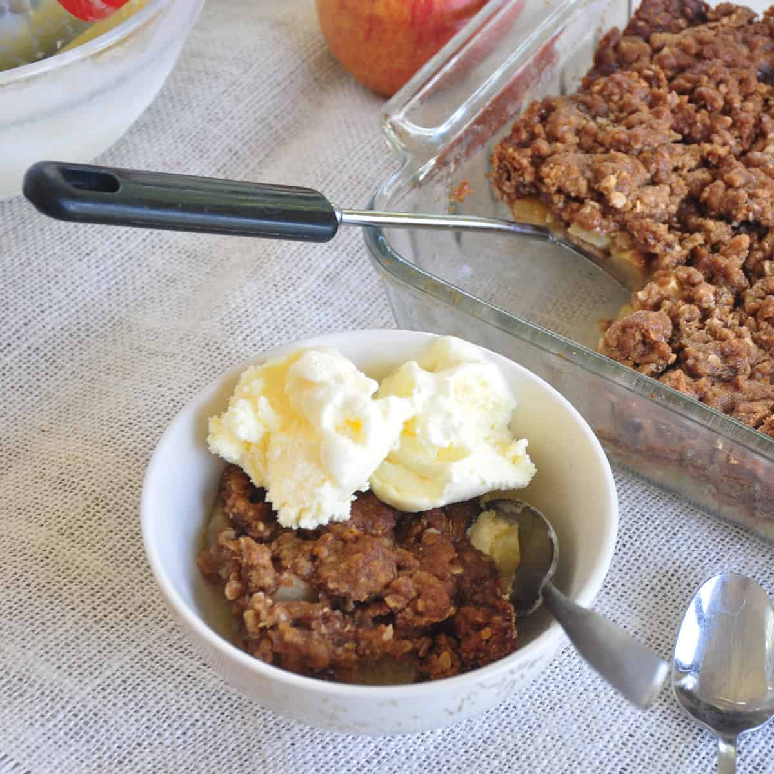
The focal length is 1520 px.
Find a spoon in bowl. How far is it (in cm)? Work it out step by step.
Position in the image: (574, 618)
Opposite edges: (489, 502), (651, 701)
Size in pixels = sqrt((651 - 489)**2 + (701 - 502)**2) = 257 px
True size ~ 7.6 cm
Distance = focal length * true size / size in pixels = 1520 * 7.6 / 257 = 44.9 cm
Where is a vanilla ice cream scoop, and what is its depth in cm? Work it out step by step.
Position in the image: (308, 433)
Opposite edges: (208, 440), (402, 425)
Size in pixels = sqrt((402 - 208)**2 + (440 - 425)**2) = 195 px
True size ~ 6.3 cm
Distance = focal length * true size / size in pixels = 1520 * 6.3 / 195 = 49.1 cm
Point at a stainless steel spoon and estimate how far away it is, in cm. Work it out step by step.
Position in the image: (237, 208)
Opposite edges: (23, 189), (604, 254)
Size in pixels = sqrt((604 - 23)**2 + (254 - 189)**2) = 585 px
True size ~ 18.9 cm
Distance = focal length * true size / size in pixels = 1520 * 18.9 / 585 = 49.1 cm
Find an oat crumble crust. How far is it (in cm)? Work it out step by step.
Position in the image: (359, 588)
Opposite edges: (198, 558), (512, 616)
Size in pixels = sqrt((512 - 198)**2 + (616 - 558)**2) = 319 px
True size ~ 10.0 cm
Distance = focal length * true size / size in pixels = 1520 * 10.0 / 319 = 47.6 cm
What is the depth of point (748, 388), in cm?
55.5
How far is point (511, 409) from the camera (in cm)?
52.0
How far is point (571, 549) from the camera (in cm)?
50.0
